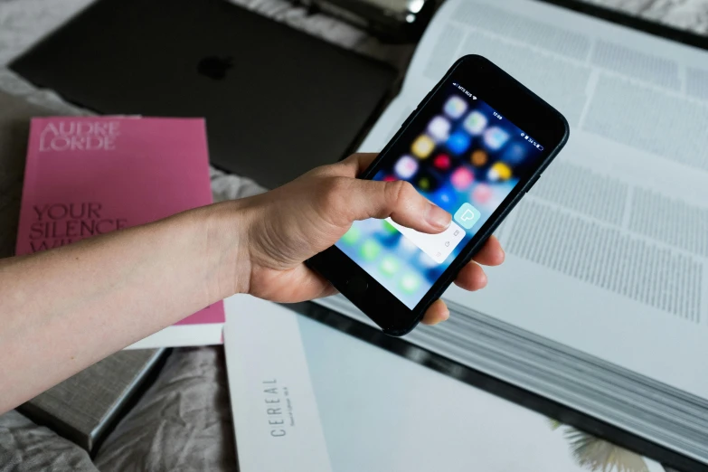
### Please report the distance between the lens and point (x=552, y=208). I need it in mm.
About 522 millimetres

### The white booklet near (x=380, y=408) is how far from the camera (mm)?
About 448 millimetres

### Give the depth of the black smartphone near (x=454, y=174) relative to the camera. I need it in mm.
About 440 millimetres

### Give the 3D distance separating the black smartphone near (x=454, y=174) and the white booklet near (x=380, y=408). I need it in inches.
About 5.1 inches

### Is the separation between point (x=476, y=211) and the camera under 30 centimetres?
No

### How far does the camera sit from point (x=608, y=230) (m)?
About 0.515 metres

